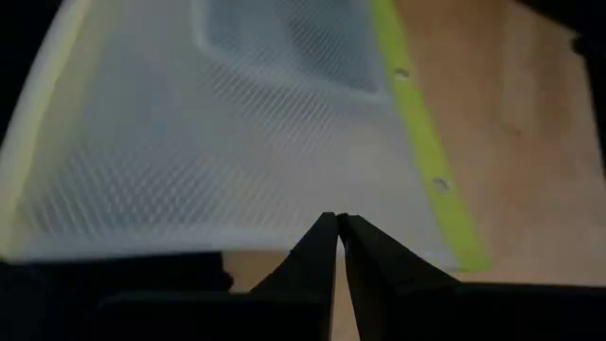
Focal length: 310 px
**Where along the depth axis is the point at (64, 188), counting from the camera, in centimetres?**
I'd estimate 14.1 centimetres.

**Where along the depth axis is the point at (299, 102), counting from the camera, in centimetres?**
I'd estimate 21.2 centimetres.

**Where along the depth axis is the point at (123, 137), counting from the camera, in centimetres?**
I'd estimate 15.9 centimetres.

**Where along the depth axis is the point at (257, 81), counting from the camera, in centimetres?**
I'd estimate 20.5 centimetres.

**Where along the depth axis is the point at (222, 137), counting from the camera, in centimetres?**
I'd estimate 18.0 centimetres.

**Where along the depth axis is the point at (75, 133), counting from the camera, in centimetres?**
I'd estimate 15.2 centimetres.

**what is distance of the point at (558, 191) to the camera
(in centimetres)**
Roughly 28.4 centimetres from the viewpoint.

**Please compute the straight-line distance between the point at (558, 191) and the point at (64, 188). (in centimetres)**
I'd say 37.7 centimetres.

